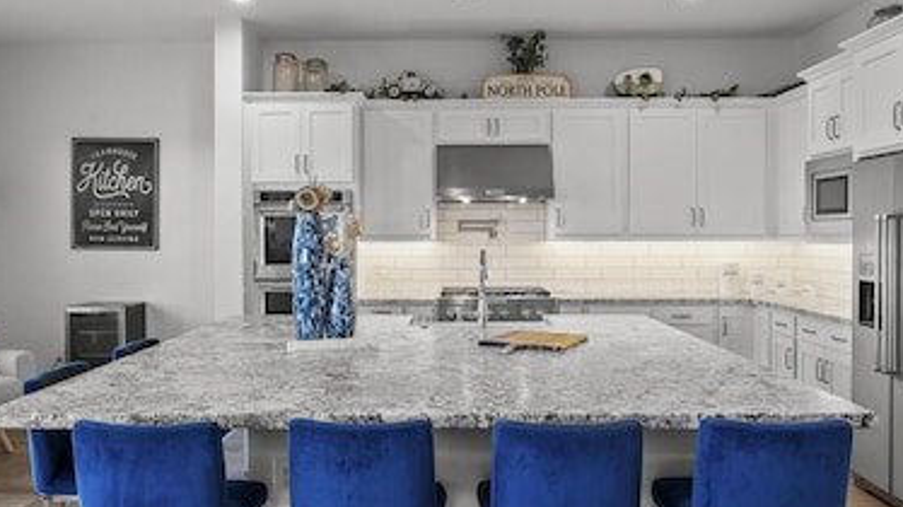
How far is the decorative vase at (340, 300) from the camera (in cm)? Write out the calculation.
Edge pixels: (338, 251), (338, 338)
Real span ≈ 35.3 cm
Span in the image = 338 - 251 = 87 px
Focal length ≈ 790 px
Depth = focal length * real span / span in the image = 790 * 35.3 / 87 = 320.5 cm
